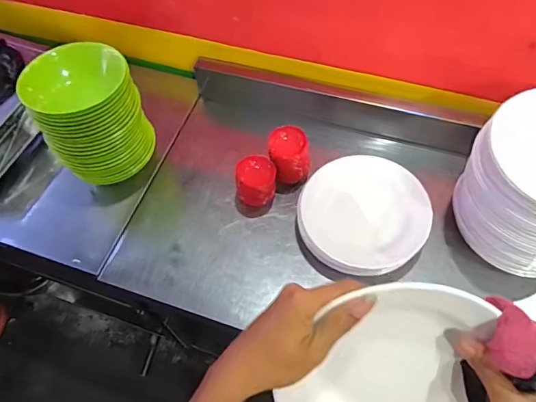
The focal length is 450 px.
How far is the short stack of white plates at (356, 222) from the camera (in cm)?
81.6
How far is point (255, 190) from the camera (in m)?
0.813
